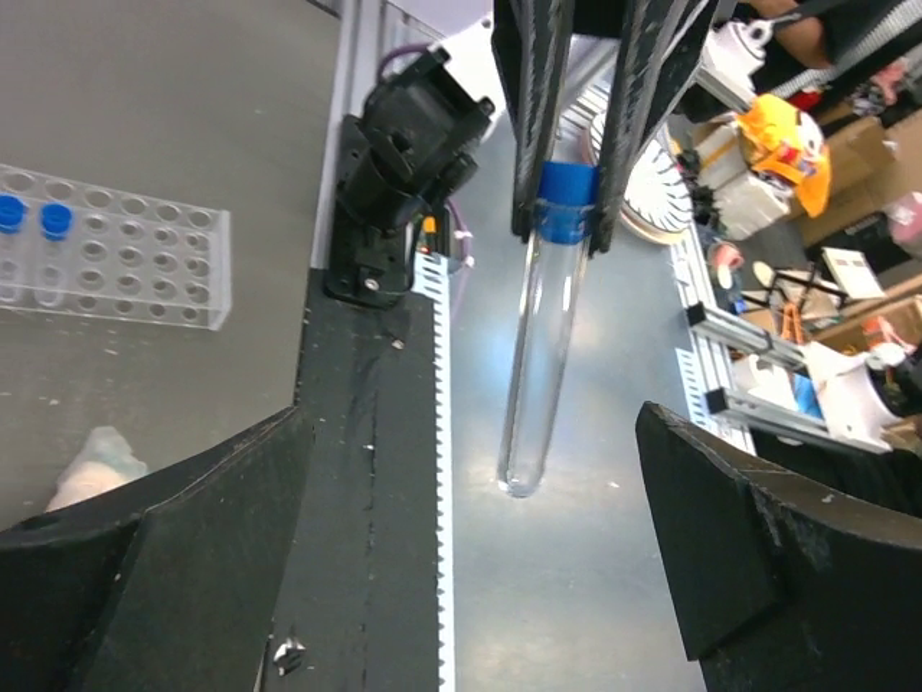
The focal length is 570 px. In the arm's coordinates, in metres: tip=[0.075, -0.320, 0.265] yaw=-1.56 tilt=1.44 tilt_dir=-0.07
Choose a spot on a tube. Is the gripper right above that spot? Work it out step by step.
Tube: pixel (558, 245)
Spot straight below the gripper: (240, 563)
Error right in the image ≈ -0.009 m, ignoring height (the point only appears right of the landing spot because of the viewpoint)
Error up in the image ≈ 0.021 m
Image right, in the arm's axes = (cos(yaw), sin(yaw)) = (cos(-1.56), sin(-1.56)) = (0.011, -1.000)
Image up, in the arm's axes = (-sin(yaw), cos(yaw)) = (1.000, 0.011)
Move = error right × image right + error up × image up = -0.009 × (0.011, -1.000) + 0.021 × (1.000, 0.011) = (0.021, 0.009) m
Target = tip + move = (0.075, -0.320) + (0.021, 0.009) = (0.096, -0.311) m
Distance to move = √(0.021² + 0.009²) = 0.023 m
Lined up (within 0.02 m)? 0.023 ≥ 0.02, so no
